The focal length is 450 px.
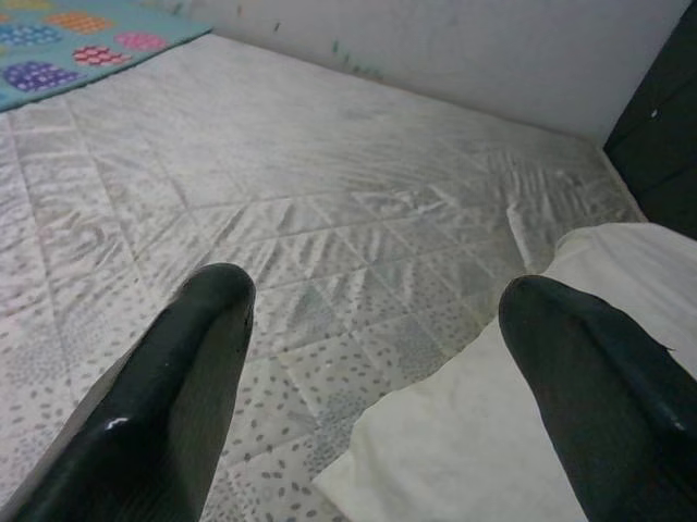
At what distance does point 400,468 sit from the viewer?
36.5cm

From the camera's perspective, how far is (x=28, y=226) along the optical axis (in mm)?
581

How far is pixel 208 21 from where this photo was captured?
134.8 cm

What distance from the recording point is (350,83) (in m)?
1.260

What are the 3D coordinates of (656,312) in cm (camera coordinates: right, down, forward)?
(31.0, 5.3, 45.8)

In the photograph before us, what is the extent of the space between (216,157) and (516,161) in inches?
27.70

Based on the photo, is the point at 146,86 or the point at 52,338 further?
the point at 146,86

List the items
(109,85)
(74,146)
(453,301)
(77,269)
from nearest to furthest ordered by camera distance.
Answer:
(77,269) → (453,301) → (74,146) → (109,85)

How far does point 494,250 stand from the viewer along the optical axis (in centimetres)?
77.6

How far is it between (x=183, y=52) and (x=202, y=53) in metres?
0.048

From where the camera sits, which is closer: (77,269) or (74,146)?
(77,269)

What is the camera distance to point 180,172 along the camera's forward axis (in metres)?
0.746

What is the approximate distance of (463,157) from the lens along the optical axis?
3.412 ft

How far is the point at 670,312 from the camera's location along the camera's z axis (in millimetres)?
460

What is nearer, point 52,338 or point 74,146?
point 52,338

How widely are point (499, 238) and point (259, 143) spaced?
0.497m

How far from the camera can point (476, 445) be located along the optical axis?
35.3cm

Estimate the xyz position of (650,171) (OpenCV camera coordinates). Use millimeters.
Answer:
(682, -207, 1027)

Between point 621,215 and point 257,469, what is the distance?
93.2 cm

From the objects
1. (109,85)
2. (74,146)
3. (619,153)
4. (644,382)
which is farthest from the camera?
(619,153)

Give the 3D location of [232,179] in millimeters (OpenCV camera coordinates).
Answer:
(-210, -139, 760)

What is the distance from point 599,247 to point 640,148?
68.1 centimetres

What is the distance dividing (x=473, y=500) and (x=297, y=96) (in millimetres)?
1004
